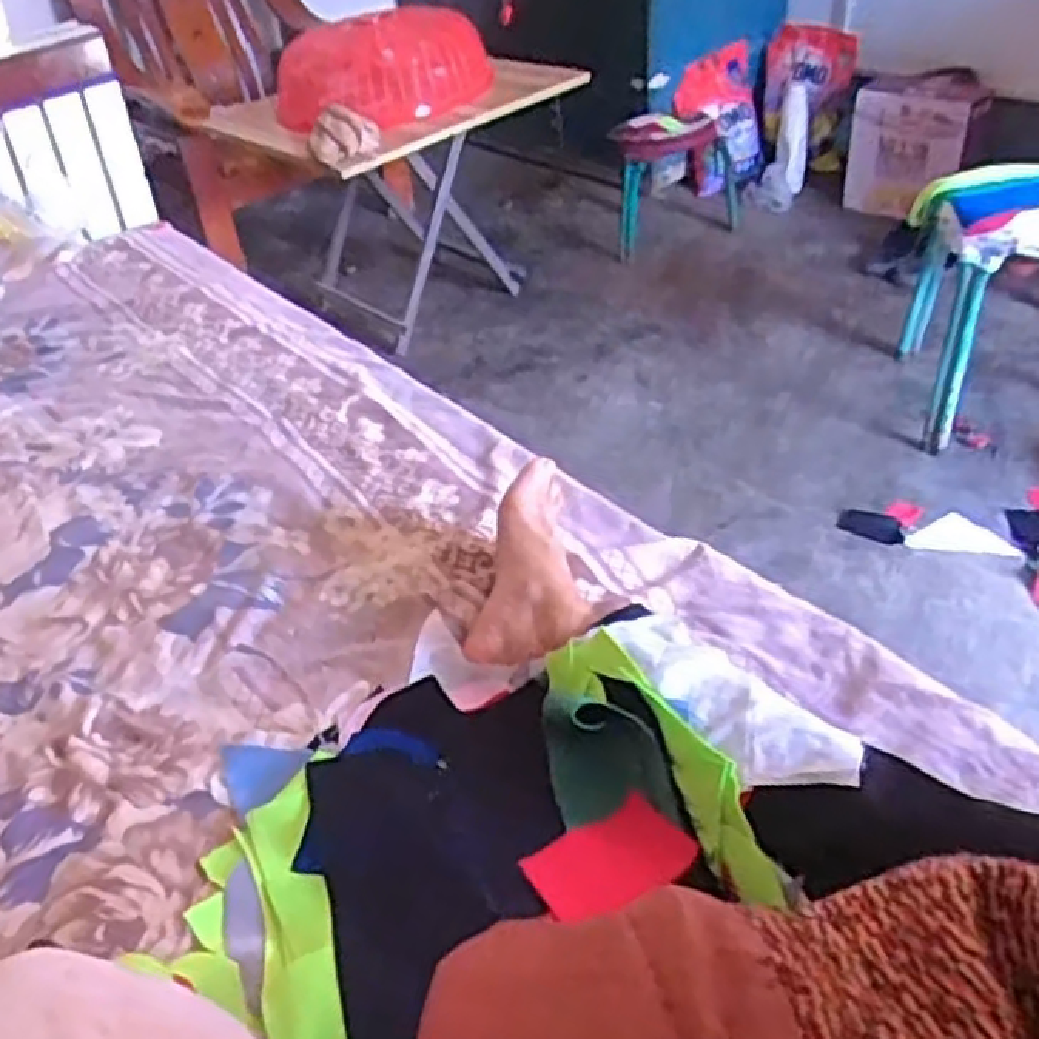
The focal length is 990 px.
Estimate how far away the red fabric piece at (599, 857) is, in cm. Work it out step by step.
Edge pixels: (548, 910), (689, 834)
Physical size ≈ 9.7 cm
Size in the image = √((689 - 548)² + (910 - 834)²) = 160 px
Depth = focal length × physical size / size in the image = 990 × 9.7 / 160 = 60.0 cm
